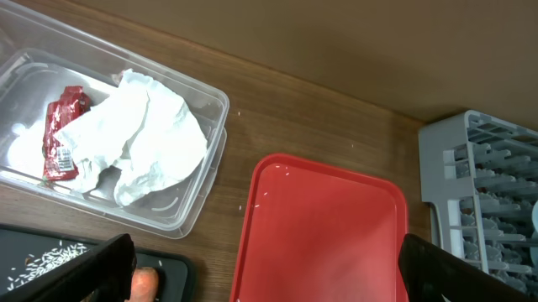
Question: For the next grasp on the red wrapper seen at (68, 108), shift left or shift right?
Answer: left

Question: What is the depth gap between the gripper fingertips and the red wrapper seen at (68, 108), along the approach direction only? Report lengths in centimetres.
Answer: 28

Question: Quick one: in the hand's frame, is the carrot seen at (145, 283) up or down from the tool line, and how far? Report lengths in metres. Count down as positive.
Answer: 0.22

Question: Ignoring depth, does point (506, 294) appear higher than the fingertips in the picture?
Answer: no

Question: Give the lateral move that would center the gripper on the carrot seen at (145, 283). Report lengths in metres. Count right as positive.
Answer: -0.15

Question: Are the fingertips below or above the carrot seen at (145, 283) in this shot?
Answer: above

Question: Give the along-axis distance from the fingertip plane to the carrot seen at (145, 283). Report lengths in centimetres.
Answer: 15

